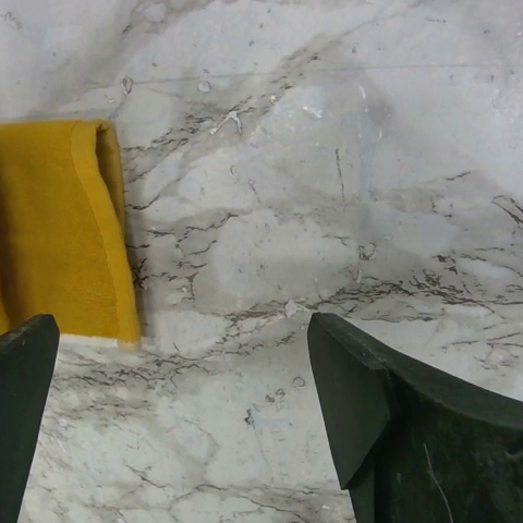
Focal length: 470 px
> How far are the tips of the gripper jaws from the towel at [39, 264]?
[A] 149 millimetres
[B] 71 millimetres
A
